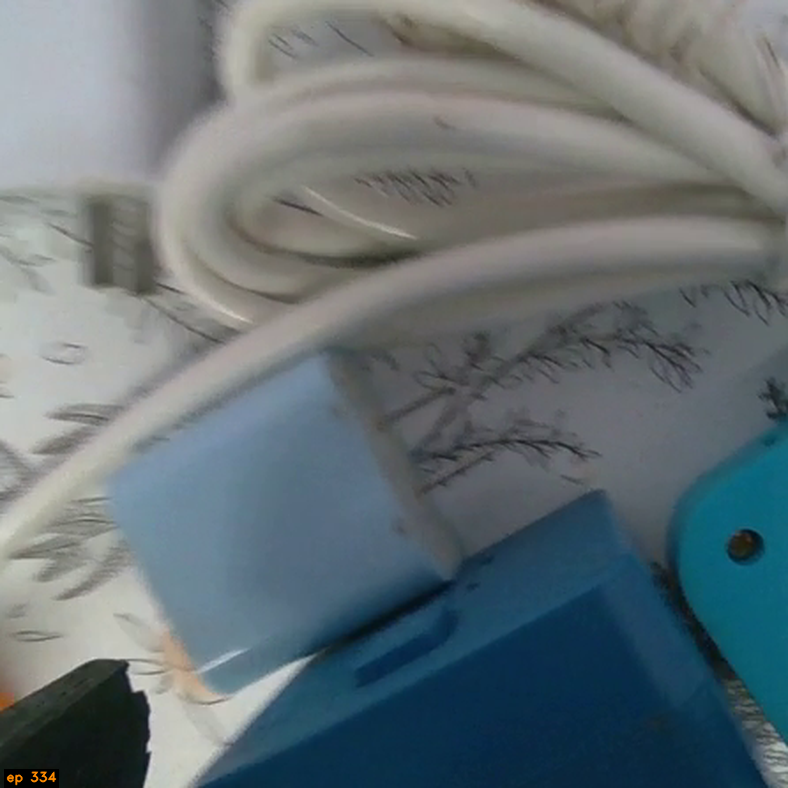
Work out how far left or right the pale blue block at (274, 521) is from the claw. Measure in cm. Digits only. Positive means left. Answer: 3.2
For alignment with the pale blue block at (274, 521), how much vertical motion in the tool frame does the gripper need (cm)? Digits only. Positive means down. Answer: -1.0
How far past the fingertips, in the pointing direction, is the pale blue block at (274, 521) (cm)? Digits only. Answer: 2.6
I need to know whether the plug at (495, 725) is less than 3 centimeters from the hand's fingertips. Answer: yes
